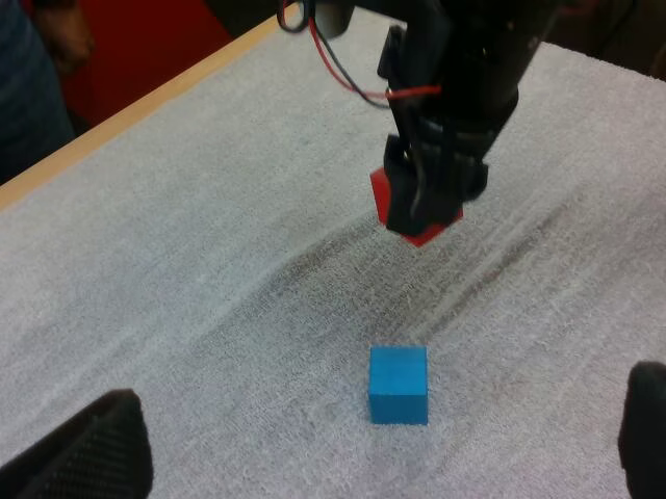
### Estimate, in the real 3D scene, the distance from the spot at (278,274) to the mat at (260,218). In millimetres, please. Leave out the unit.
76

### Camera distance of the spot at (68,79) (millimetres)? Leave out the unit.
1015

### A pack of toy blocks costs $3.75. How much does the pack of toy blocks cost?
The pack of toy blocks costs $3.75.

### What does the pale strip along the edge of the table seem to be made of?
It seems to be made of wood.

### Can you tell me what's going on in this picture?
A black robotic gripper with red and black wires is at a red block above a grey, fabric-like surface, with a blue block nearby.

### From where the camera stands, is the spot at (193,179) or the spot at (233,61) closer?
spot at (193,179)

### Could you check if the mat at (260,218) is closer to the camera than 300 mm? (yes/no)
no

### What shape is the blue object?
The blue object is shaped like a cube.

